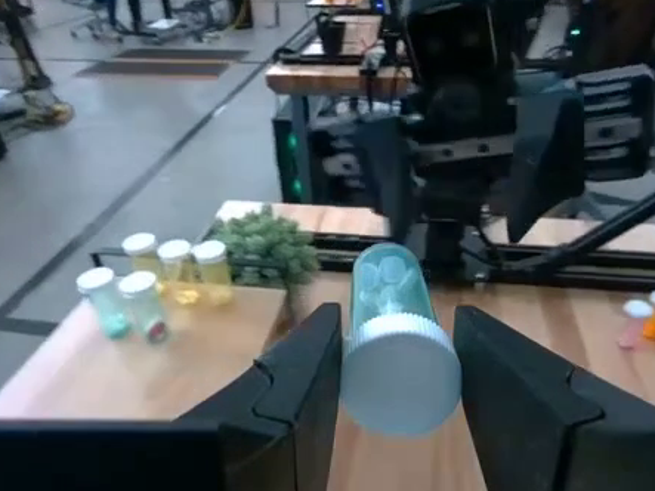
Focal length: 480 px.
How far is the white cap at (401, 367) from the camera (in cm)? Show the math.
Actual size ~ 2.6 cm
Edges: (401, 314), (401, 435)
Apparent size = 435 - 314 = 121 px
Distance from the camera = focal length * actual size / apparent size = 480 * 2.6 / 121 = 10.3 cm
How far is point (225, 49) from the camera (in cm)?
489.7
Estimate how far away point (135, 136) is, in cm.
324.7
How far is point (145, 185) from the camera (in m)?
2.69
